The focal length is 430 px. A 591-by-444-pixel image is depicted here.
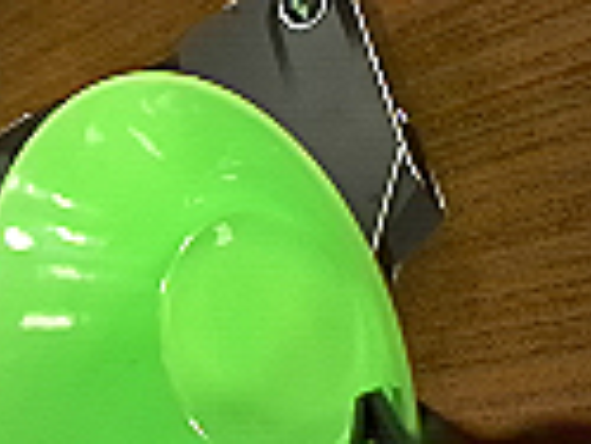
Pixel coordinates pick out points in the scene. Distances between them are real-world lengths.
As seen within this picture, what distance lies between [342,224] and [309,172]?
0.065 ft

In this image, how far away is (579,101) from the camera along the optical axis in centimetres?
61.6

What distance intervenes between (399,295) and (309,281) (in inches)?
25.03

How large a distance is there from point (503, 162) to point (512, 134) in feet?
0.151

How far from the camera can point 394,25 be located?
2.361 ft

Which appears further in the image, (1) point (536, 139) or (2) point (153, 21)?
(2) point (153, 21)

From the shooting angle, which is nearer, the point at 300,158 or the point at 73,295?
the point at 300,158

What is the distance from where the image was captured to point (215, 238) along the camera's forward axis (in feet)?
0.606

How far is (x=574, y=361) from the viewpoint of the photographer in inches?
25.90

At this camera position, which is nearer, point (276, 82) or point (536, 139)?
point (276, 82)

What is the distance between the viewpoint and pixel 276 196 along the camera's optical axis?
0.164 metres

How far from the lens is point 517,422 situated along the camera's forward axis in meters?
0.705

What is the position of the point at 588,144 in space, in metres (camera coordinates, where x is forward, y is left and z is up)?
(0.615, -0.439, 0.117)

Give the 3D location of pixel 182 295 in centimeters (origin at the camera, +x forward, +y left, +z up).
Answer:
(18.8, 4.9, -3.2)

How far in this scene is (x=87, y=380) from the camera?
179mm

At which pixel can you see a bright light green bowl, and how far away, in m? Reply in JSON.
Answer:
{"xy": [172, 266], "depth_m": 0.193}

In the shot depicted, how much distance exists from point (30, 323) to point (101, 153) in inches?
2.97

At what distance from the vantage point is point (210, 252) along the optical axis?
18.5 centimetres
